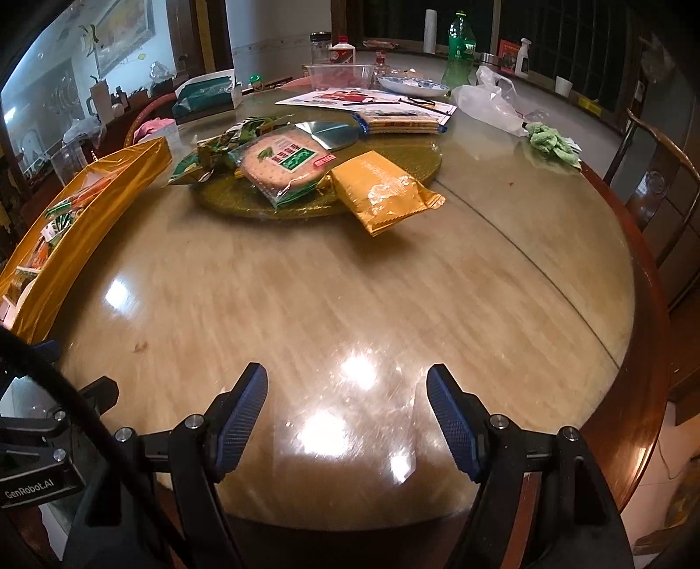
Input: What's the camera-distance offset of pixel (173, 162) beyond pixel (168, 418)? No need to be exact.
Output: 22 cm
Input: quick q: pixel (505, 217) under 32 cm from the cam? Answer yes or no.
Output: Yes
Input: What's the range from the camera to pixel (249, 472)? No need to be exact.
Output: 11 cm
